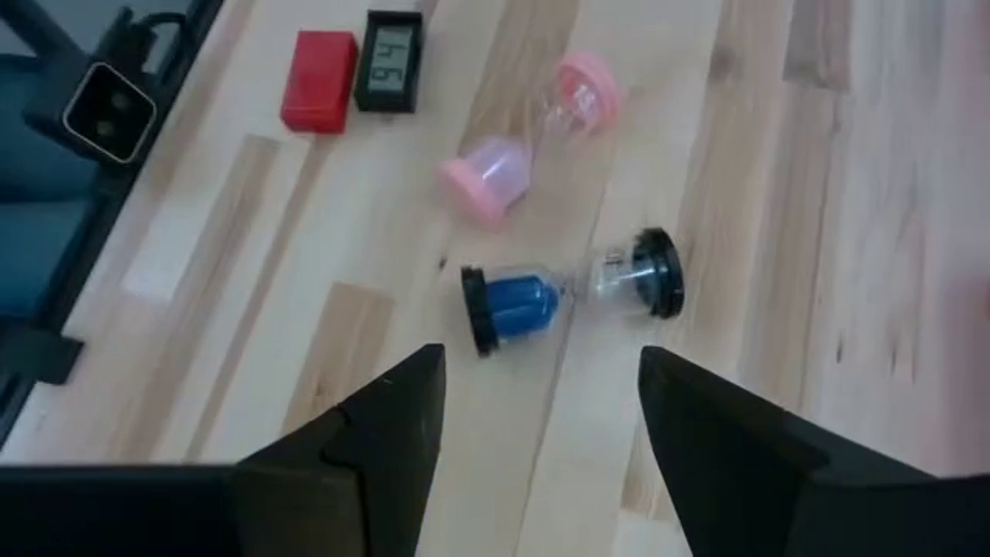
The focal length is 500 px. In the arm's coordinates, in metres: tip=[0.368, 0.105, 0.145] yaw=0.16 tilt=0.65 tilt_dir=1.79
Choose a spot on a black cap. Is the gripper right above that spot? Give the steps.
Black cap: pixel (472, 276)
Where the gripper would land: (528, 403)
Gap right in the picture ≈ -0.026 m
Gap up in the picture ≈ 0.056 m
Picture right, in the arm's axes = (cos(yaw), sin(yaw)) = (cos(0.16), sin(0.16)) = (0.987, 0.159)
Picture up, in the arm's axes = (-sin(yaw), cos(yaw)) = (-0.159, 0.987)
Move = gap right × picture right + gap up × picture up = -0.026 × (0.987, 0.159) + 0.056 × (-0.159, 0.987) = (-0.035, 0.051) m
Target = tip + move = (0.368, 0.105) + (-0.035, 0.051) = (0.333, 0.156) m
Length of the move = √((-0.035)² + 0.051²) = 0.062 m
Lined up (within 0.02 m)? 0.062 ≥ 0.02, so no
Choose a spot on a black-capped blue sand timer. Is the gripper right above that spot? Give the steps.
Black-capped blue sand timer: pixel (627, 279)
Where the gripper would land: (528, 403)
Gap right in the picture ≈ 0.046 m
Gap up in the picture ≈ 0.054 m
Picture right, in the arm's axes = (cos(yaw), sin(yaw)) = (cos(0.16), sin(0.16)) = (0.987, 0.159)
Picture up, in the arm's axes = (-sin(yaw), cos(yaw)) = (-0.159, 0.987)
Move = gap right × picture right + gap up × picture up = 0.046 × (0.987, 0.159) + 0.054 × (-0.159, 0.987) = (0.037, 0.061) m
Target = tip + move = (0.368, 0.105) + (0.037, 0.061) = (0.405, 0.166) m
Length of the move = √(0.037² + 0.061²) = 0.071 m
Lined up (within 0.02 m)? 0.071 ≥ 0.02, so no
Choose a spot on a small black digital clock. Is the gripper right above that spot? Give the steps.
Small black digital clock: pixel (393, 33)
Where the gripper would land: (528, 403)
Gap right in the picture ≈ -0.080 m
Gap up in the picture ≈ 0.219 m
Picture right, in the arm's axes = (cos(yaw), sin(yaw)) = (cos(0.16), sin(0.16)) = (0.987, 0.159)
Picture up, in the arm's axes = (-sin(yaw), cos(yaw)) = (-0.159, 0.987)
Move = gap right × picture right + gap up × picture up = -0.080 × (0.987, 0.159) + 0.219 × (-0.159, 0.987) = (-0.114, 0.203) m
Target = tip + move = (0.368, 0.105) + (-0.114, 0.203) = (0.254, 0.308) m
Length of the move = √((-0.114)² + 0.203²) = 0.233 m
Lined up (within 0.02 m)? 0.233 ≥ 0.02, so no
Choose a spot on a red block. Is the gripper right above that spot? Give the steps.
Red block: pixel (325, 59)
Where the gripper would land: (528, 403)
Gap right in the picture ≈ -0.119 m
Gap up in the picture ≈ 0.197 m
Picture right, in the arm's axes = (cos(yaw), sin(yaw)) = (cos(0.16), sin(0.16)) = (0.987, 0.159)
Picture up, in the arm's axes = (-sin(yaw), cos(yaw)) = (-0.159, 0.987)
Move = gap right × picture right + gap up × picture up = -0.119 × (0.987, 0.159) + 0.197 × (-0.159, 0.987) = (-0.149, 0.176) m
Target = tip + move = (0.368, 0.105) + (-0.149, 0.176) = (0.219, 0.281) m
Length of the move = √((-0.149)² + 0.176²) = 0.231 m
Lined up (within 0.02 m)? 0.231 ≥ 0.02, so no
